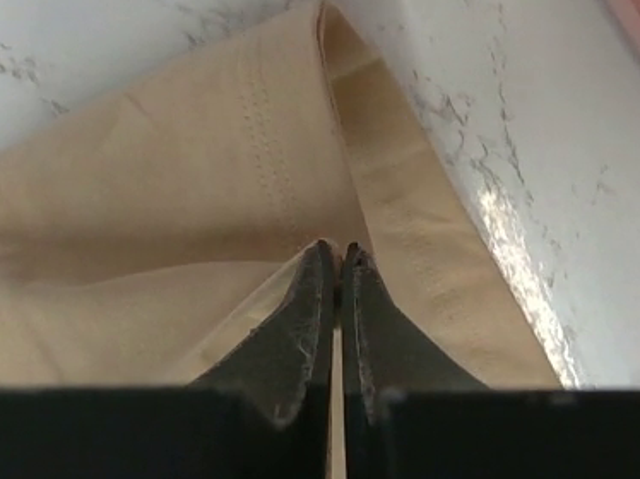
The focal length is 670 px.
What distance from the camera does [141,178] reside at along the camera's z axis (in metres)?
0.213

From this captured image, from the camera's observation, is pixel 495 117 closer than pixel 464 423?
No

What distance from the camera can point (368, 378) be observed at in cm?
8.1

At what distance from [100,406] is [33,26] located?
22.6cm

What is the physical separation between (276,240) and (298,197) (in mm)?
15

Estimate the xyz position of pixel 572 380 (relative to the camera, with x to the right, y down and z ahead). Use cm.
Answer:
(8.5, 4.7, 22.6)

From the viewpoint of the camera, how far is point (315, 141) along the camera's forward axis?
194 mm

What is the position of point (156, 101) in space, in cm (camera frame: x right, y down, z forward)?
(-5.0, -4.3, 20.6)

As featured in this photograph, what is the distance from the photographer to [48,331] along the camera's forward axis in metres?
0.230

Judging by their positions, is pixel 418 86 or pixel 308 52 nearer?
pixel 308 52

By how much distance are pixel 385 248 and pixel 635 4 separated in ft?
0.340

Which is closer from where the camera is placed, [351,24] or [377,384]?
[377,384]

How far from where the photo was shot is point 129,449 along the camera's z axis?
0.034 m

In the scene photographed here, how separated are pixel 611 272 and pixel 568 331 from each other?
0.079ft

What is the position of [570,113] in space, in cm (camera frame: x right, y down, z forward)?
(8.1, -4.0, 20.9)

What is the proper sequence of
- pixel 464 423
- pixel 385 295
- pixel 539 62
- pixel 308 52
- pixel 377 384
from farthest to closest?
pixel 539 62
pixel 308 52
pixel 385 295
pixel 377 384
pixel 464 423

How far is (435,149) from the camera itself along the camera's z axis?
21.7cm

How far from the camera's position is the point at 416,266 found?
22.0 cm

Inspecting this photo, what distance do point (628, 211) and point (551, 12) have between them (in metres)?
0.069

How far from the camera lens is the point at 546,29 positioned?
0.205 metres

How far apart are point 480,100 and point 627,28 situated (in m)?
0.049

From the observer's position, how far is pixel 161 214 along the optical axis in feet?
0.700

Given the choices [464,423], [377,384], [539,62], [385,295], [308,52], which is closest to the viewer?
[464,423]
